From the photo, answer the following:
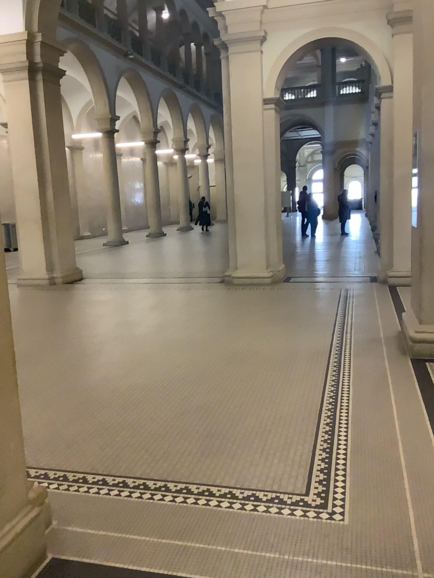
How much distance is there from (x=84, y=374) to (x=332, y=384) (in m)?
2.17

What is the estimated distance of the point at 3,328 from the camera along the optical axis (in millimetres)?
2114

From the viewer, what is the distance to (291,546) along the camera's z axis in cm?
242

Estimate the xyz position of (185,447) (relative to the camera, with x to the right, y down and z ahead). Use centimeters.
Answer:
(-20, 100, 341)

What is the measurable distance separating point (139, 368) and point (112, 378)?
31 centimetres

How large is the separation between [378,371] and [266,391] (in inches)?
40.2

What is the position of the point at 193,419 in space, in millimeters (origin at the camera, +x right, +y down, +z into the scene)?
(-168, 922, 3820)

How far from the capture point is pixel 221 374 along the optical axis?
4.71 metres

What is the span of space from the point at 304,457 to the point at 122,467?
3.54 feet

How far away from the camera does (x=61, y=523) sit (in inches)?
104

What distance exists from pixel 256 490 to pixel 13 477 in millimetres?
1268

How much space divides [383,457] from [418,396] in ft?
3.32

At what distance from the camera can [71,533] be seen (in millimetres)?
2560

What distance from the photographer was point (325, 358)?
4.98 metres

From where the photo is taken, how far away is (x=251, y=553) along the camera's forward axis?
2.38 m

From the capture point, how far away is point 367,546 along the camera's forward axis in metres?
2.40

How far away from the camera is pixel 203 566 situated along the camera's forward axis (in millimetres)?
2312

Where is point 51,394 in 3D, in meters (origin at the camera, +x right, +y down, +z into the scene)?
(-1.35, 0.86, 4.38)
